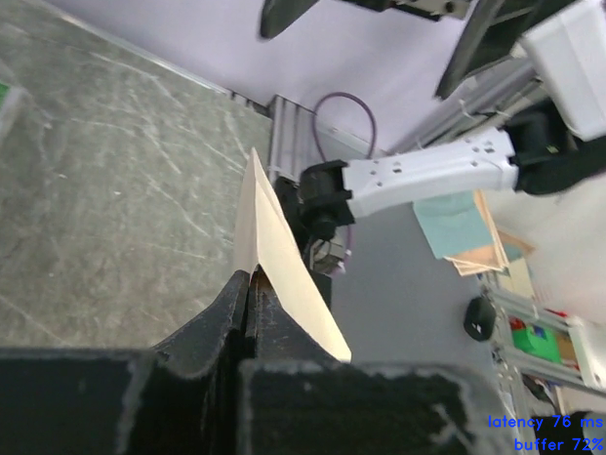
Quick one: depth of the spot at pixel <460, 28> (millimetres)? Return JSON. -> {"answer_mm": 681}
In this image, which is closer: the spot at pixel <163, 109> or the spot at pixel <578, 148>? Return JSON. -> {"answer": "spot at pixel <578, 148>"}
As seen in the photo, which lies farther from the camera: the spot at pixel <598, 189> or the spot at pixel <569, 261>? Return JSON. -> {"answer": "spot at pixel <569, 261>"}
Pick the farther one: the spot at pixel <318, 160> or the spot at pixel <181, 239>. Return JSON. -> {"answer": "spot at pixel <318, 160>"}
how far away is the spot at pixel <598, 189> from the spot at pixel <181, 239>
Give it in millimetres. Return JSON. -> {"answer_mm": 1432}
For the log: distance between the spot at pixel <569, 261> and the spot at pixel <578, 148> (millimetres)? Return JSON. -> {"answer_mm": 1447}
